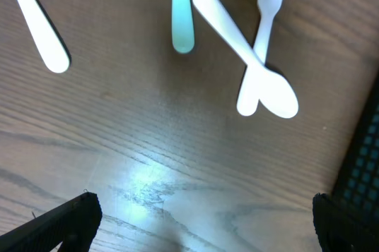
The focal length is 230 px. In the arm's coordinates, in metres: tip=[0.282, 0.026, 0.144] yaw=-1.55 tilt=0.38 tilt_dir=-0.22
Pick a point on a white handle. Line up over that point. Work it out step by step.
White handle: at (43, 37)
Where the gripper would land: (189, 143)
Offset right in the picture ≈ -0.143 m
Offset up in the picture ≈ 0.106 m
Picture right, in the arm's axes = (cos(yaw), sin(yaw)) = (cos(-1.55), sin(-1.55)) = (0.021, -1.000)
Picture up, in the arm's axes = (-sin(yaw), cos(yaw)) = (1.000, 0.021)
Move = offset right × picture right + offset up × picture up = -0.143 × (0.021, -1.000) + 0.106 × (1.000, 0.021) = (0.103, 0.145) m
Goal = tip + move = (0.282, 0.026) + (0.103, 0.145) = (0.385, 0.171) m
Length of the move = √(0.103² + 0.145²) = 0.178 m
Lined up before moving (within 0.02 m)? 0.178 ≥ 0.02, so no
